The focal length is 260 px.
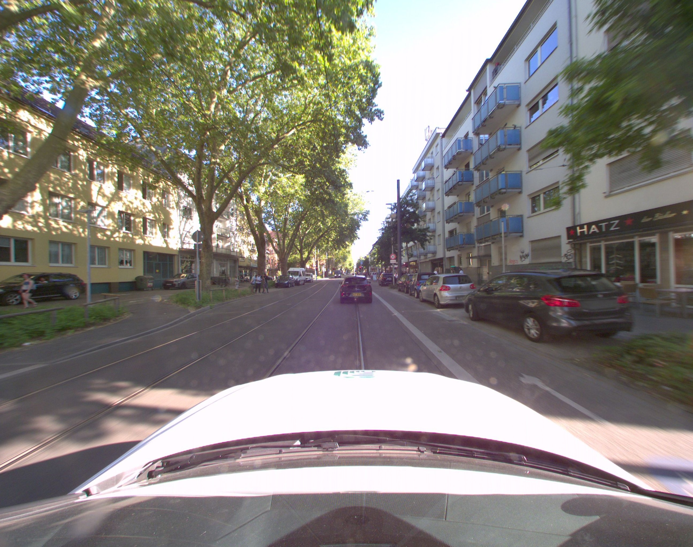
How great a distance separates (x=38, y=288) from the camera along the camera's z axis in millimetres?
13355

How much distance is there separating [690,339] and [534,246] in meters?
13.4

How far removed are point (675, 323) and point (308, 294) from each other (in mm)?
17790

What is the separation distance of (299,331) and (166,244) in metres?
30.0

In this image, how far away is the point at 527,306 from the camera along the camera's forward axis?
588 cm

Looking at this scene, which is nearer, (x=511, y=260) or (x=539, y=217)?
(x=539, y=217)

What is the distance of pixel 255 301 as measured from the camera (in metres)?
15.7

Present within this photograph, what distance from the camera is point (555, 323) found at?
5.25 m

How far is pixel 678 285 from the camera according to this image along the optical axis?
336 inches

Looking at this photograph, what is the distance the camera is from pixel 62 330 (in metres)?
7.61

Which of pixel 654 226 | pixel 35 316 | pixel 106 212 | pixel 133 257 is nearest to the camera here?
pixel 35 316

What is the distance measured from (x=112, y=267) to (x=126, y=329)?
20865 millimetres

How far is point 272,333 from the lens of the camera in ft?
22.2

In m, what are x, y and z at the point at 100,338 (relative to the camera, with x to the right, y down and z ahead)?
(-6.55, 1.72, 6.78)

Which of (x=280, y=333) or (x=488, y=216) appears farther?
(x=488, y=216)

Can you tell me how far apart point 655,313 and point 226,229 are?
47553 millimetres

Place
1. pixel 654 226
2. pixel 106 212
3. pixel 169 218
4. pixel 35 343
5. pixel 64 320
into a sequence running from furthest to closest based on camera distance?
pixel 169 218
pixel 106 212
pixel 654 226
pixel 64 320
pixel 35 343

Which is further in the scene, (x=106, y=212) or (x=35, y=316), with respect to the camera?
(x=106, y=212)

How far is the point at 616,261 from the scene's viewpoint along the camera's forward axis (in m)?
11.7

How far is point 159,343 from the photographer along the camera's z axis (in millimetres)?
6094

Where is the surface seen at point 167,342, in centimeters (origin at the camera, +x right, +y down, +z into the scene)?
(-436, 165, 614)

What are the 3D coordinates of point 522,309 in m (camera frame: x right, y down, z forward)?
(4.09, 0.88, 6.18)

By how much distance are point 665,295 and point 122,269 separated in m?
34.9
